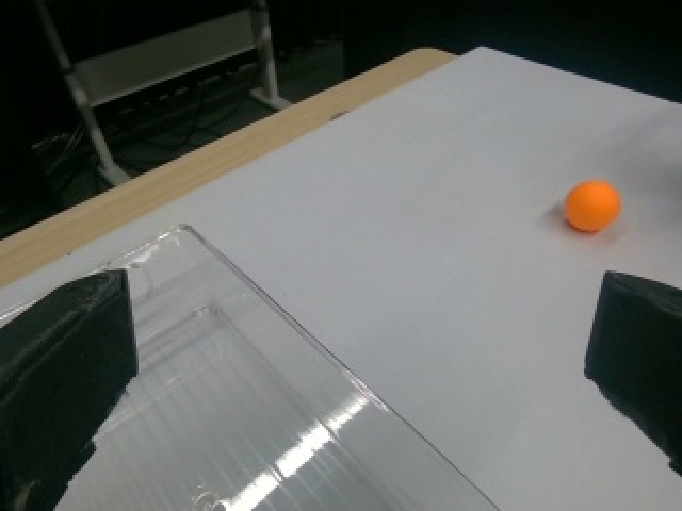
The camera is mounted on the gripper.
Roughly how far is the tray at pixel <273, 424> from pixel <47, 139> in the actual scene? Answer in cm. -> Close to 174.4cm.
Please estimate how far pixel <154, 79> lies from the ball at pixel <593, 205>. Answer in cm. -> About 167.3cm, straight-line.
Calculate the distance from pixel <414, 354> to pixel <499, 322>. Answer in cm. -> Roughly 6.7cm in a straight line.
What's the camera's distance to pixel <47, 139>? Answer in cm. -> I'd estimate 160.0cm.
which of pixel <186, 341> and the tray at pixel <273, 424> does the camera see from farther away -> I'd go with pixel <186, 341>.
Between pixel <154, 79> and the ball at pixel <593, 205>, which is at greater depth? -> Pixel <154, 79> is the more distant one.
